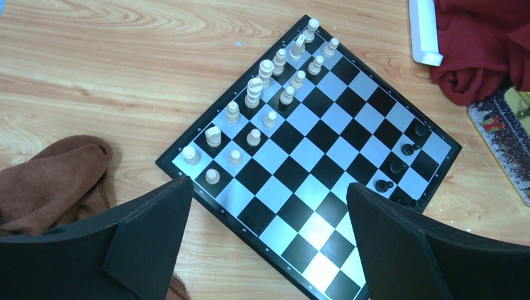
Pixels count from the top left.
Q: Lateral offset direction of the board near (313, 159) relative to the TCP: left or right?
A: Right.
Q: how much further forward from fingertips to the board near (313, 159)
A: 12 centimeters.
